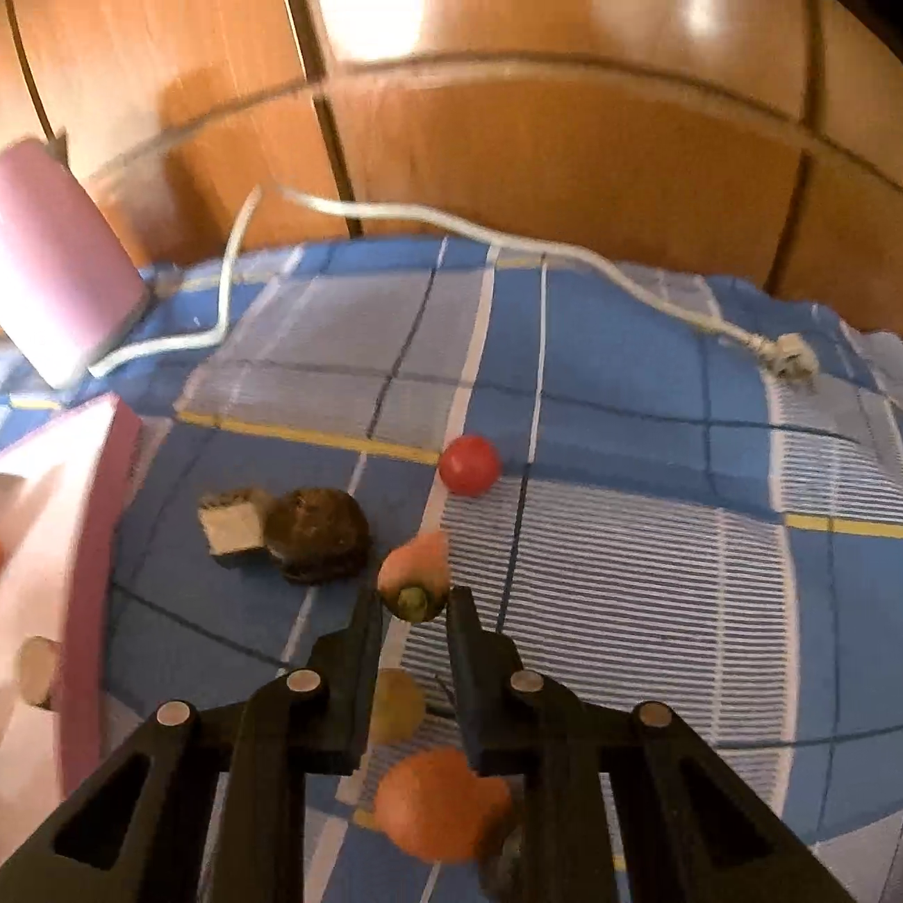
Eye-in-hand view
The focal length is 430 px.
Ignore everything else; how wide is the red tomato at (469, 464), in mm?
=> 26 millimeters
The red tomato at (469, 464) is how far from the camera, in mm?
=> 174 millimeters
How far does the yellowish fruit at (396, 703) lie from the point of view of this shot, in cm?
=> 12.4 centimeters
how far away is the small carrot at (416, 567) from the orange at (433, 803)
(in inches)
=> 2.7 inches
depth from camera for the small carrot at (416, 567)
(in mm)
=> 116 millimeters
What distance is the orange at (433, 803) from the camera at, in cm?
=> 9.1 centimeters
